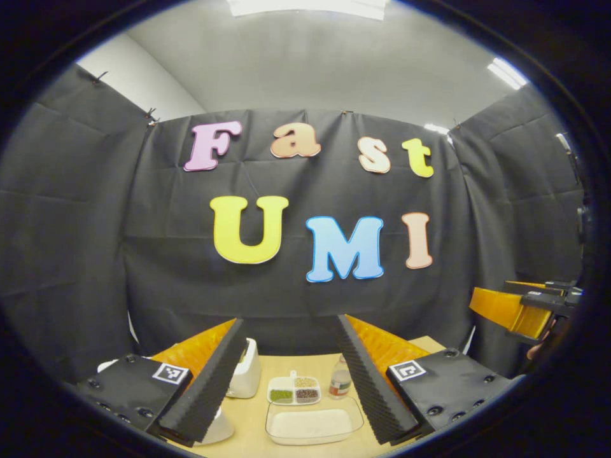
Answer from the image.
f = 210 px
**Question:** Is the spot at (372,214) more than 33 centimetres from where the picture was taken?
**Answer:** yes

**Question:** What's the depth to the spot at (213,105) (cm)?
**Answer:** Estimated at 140.6 centimetres.

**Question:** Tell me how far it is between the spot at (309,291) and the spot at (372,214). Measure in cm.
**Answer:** Somewhere around 35.2 centimetres.

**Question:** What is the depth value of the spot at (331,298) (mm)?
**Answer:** Around 607 millimetres.

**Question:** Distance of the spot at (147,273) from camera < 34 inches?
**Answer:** yes

